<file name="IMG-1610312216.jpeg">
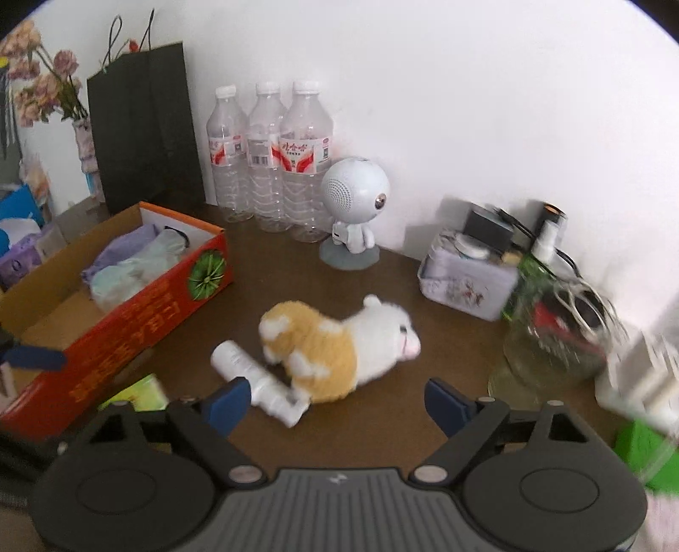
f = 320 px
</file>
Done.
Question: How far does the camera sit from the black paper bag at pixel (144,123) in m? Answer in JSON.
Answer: {"result_m": 0.371}

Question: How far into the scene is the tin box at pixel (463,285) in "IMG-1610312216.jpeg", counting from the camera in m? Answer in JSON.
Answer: {"result_m": 0.334}

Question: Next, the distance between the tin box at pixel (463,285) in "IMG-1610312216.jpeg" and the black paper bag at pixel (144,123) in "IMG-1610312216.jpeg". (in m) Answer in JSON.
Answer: {"result_m": 0.524}

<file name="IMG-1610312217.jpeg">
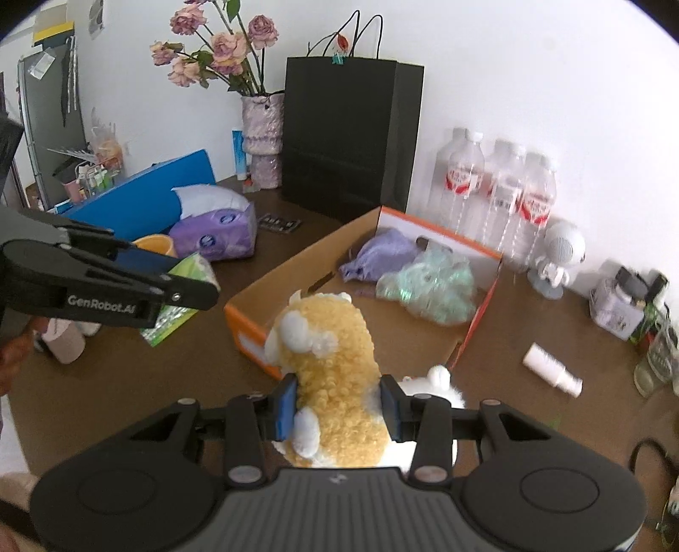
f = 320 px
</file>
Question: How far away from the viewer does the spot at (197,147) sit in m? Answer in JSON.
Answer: {"result_m": 0.975}

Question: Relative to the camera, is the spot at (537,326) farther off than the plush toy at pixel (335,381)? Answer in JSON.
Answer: {"result": true}

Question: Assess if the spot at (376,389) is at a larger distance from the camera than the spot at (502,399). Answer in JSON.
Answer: {"result": false}

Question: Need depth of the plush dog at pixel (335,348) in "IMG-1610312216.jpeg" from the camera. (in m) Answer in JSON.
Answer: {"result_m": 0.237}

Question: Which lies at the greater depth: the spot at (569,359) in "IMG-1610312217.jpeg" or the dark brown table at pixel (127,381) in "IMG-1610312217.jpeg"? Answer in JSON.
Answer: {"result": "spot at (569,359) in \"IMG-1610312217.jpeg\""}

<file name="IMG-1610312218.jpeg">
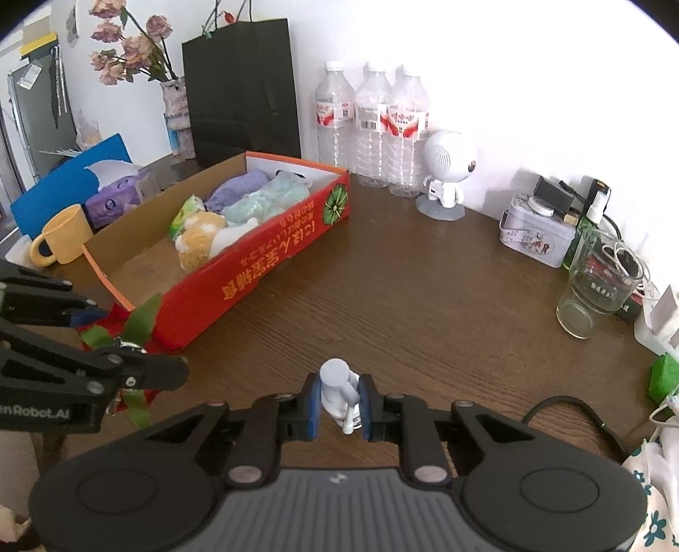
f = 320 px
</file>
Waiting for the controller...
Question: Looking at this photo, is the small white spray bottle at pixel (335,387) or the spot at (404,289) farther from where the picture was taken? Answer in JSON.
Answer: {"result": "spot at (404,289)"}

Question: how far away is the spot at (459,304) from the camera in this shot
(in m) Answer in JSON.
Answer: {"result_m": 0.337}

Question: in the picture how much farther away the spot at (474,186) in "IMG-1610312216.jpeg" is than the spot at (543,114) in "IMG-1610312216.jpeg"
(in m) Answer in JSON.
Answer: {"result_m": 0.096}

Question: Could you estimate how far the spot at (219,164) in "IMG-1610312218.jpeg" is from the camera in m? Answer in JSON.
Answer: {"result_m": 0.476}

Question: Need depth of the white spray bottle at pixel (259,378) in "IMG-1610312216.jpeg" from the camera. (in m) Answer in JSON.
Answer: {"result_m": 0.251}

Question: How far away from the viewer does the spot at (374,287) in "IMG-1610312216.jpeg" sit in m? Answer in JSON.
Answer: {"result_m": 0.383}

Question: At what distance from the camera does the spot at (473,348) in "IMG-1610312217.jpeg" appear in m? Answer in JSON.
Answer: {"result_m": 0.397}

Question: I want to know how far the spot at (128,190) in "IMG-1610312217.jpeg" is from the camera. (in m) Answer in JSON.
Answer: {"result_m": 0.401}

